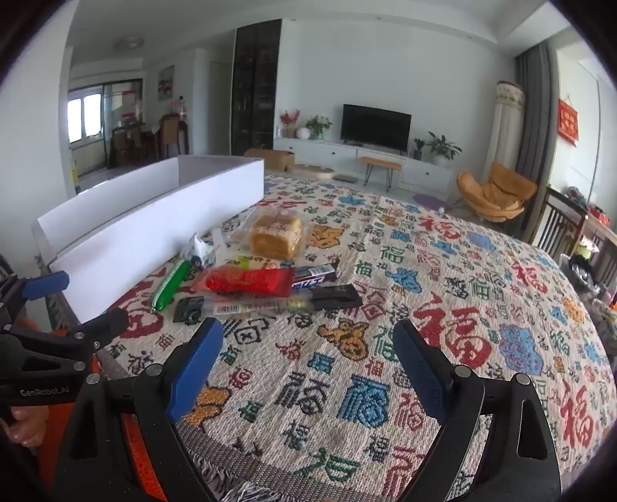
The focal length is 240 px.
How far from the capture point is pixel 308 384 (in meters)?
0.194

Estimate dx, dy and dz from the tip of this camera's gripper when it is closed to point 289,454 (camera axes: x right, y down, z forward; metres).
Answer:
(-0.013, 0.117, 0.007)

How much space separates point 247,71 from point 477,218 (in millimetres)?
3530

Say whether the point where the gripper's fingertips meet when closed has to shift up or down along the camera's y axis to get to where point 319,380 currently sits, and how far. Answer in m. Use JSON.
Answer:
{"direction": "down", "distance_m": 0.079}

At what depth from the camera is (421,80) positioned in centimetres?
205.3

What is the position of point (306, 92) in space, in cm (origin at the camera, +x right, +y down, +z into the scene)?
(2.2, -222.0, 268.9)

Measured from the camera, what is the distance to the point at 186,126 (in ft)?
11.878

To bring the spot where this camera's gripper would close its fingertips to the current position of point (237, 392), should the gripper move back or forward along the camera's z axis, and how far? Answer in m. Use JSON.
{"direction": "forward", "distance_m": 0.051}

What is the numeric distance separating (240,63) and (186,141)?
6.148 feet

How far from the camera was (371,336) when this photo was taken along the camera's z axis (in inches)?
9.61

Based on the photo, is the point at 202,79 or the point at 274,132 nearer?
the point at 274,132

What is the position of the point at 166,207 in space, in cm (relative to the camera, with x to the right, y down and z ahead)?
(-20.5, -7.1, 30.6)

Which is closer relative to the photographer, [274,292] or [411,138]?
[274,292]

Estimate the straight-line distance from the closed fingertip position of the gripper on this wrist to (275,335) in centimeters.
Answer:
12.5

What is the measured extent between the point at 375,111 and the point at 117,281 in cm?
308.7

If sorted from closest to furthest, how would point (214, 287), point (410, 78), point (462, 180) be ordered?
point (214, 287), point (462, 180), point (410, 78)

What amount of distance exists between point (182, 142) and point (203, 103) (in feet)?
2.888

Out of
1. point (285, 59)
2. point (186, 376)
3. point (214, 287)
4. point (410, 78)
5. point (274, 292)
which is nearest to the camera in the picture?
point (186, 376)

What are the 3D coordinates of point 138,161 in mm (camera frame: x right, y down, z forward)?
(-3247, -1824, 3545)

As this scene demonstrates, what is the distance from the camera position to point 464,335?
242 mm

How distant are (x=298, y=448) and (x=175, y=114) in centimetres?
483.9

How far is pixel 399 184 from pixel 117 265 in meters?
2.888

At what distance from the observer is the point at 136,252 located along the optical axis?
0.892 ft

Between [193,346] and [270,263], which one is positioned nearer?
[193,346]

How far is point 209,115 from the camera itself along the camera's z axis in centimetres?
378.6

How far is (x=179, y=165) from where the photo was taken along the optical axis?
607mm

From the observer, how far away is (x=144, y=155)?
3.455 metres
